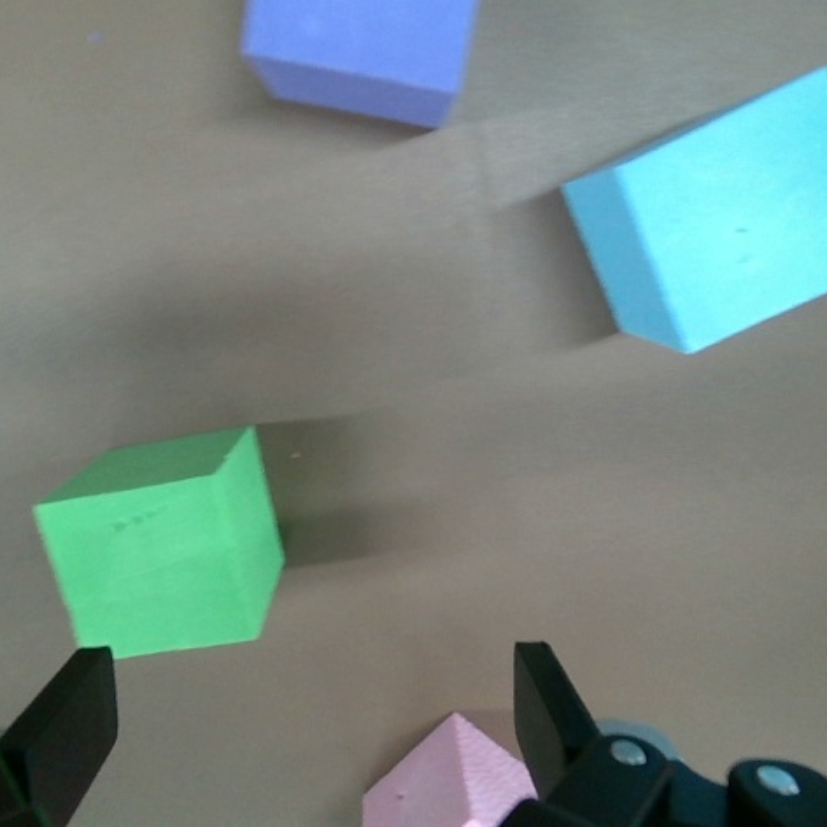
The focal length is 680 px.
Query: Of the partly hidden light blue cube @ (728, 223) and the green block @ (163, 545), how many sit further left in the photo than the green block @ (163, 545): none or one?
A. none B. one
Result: A
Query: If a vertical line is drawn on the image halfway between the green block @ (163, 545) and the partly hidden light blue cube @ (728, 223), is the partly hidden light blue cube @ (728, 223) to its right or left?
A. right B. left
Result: A
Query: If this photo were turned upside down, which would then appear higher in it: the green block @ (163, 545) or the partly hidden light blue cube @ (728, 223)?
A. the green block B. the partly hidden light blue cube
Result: A
